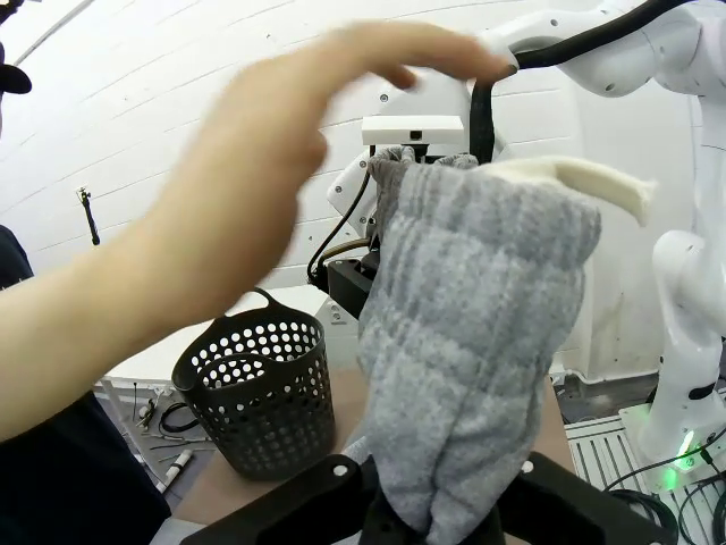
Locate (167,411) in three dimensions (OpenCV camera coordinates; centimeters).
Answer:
(-118.4, 81.6, 222.3)

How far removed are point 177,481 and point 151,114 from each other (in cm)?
180.6

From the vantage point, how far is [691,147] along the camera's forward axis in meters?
1.290

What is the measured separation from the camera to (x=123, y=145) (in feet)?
5.918

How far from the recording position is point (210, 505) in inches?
20.94

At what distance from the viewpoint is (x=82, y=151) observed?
6.091 ft

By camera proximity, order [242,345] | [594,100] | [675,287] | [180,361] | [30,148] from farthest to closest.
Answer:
[30,148]
[594,100]
[242,345]
[180,361]
[675,287]

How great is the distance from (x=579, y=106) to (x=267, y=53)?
1.310 m

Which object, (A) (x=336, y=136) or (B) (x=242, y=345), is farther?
(A) (x=336, y=136)

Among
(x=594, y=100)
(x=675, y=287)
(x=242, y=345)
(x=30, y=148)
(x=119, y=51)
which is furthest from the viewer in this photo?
(x=30, y=148)

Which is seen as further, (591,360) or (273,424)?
(591,360)

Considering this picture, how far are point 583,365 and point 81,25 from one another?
10.453 ft

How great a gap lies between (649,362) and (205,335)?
2005 millimetres

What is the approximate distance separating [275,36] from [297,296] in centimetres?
110.2

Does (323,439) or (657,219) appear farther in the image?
(657,219)

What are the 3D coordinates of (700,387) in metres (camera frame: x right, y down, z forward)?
(0.524, 0.170, 0.459)

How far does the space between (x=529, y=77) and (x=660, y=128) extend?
61.9 centimetres

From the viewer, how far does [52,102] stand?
5.794ft

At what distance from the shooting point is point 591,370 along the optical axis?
1739 mm

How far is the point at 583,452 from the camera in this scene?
64.3 cm

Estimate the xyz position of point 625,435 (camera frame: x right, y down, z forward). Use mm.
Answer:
(516, 307, 640)

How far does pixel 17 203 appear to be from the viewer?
2096 mm

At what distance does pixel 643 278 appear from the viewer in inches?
60.57
